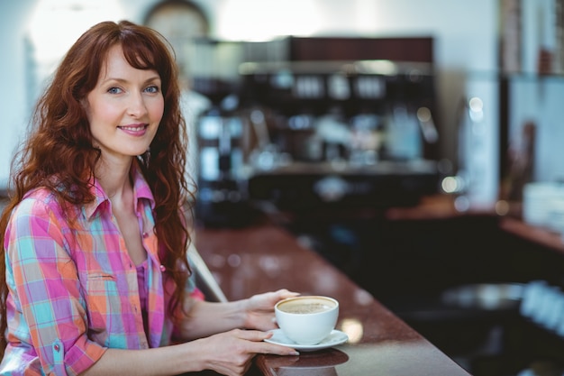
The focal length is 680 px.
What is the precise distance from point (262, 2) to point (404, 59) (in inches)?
66.4

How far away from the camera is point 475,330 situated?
4445 mm

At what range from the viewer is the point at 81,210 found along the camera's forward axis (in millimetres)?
1562

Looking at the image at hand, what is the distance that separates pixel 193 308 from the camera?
1857mm

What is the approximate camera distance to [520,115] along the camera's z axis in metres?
6.12

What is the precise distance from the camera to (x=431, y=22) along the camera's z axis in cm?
746

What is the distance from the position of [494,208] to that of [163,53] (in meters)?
3.37

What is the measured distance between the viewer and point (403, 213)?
4598 millimetres

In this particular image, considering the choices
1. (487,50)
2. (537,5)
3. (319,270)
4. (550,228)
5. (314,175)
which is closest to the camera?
(319,270)

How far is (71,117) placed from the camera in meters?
1.55

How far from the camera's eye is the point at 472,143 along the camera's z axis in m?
6.49

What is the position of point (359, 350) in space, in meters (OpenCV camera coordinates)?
(0.17, 0.36, 1.51)

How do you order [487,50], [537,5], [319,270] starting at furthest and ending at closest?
[487,50] → [537,5] → [319,270]

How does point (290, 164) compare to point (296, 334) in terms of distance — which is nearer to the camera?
point (296, 334)

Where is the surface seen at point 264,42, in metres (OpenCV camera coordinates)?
(-0.16, -1.36, 6.39)

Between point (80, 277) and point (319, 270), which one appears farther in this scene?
point (319, 270)

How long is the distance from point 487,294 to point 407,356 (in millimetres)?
3793

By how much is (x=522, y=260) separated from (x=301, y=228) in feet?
4.95

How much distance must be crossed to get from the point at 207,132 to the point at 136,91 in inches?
76.8

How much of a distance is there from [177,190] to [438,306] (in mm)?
3541

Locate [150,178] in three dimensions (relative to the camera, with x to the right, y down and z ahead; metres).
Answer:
(-0.35, -0.02, 1.82)

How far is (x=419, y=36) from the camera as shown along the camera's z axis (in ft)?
22.1

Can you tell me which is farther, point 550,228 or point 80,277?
point 550,228
